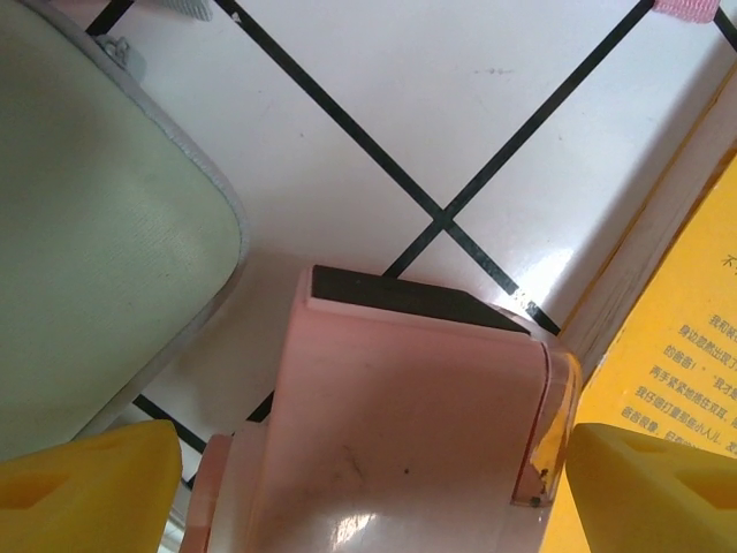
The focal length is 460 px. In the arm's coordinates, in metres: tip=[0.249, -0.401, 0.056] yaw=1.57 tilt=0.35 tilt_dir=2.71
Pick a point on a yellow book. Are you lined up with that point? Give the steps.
Yellow book: at (663, 383)
Going straight down, the gripper lands at: (373, 445)
Gap right in the image: about 0.090 m
Gap up in the image: about -0.002 m
Image right, in the arm's axes = (cos(yaw), sin(yaw)) = (cos(1.57), sin(1.57)) = (0.001, 1.000)
Image up, in the arm's axes = (-sin(yaw), cos(yaw)) = (-1.000, 0.001)
Move = gap right * image right + gap up * image up = 0.090 * (0.001, 1.000) + (-0.002) * (-1.000, 0.001) = (0.002, 0.090) m
Target = tip + move = (0.249, -0.401) + (0.002, 0.090) = (0.251, -0.311) m
Length of the move = sqrt(0.002^2 + 0.090^2) = 0.090 m
Lined up (within 0.02 m)? 0.090 >= 0.02, so no
